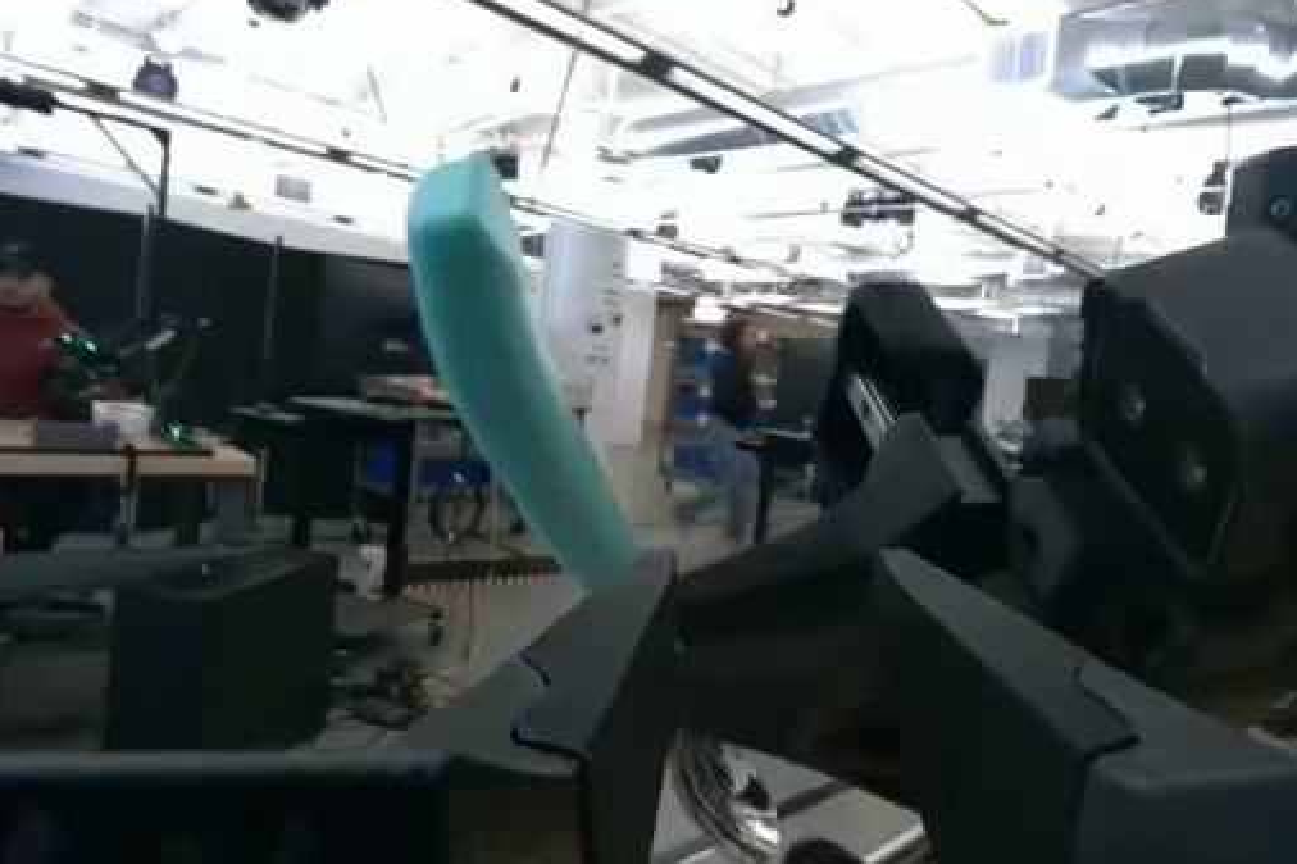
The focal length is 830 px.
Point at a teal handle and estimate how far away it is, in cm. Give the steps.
Pixel: (485, 349)
Endpoints: (452, 403), (548, 367)
Apparent size = √((548 − 452)² + (403 − 367)²) = 103 px
Real size ≈ 1.3 cm
Depth = focal length × real size / apparent size = 830 × 1.3 / 103 = 10.5 cm
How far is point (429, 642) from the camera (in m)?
3.328
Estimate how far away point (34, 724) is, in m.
2.268
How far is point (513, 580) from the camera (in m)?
4.352
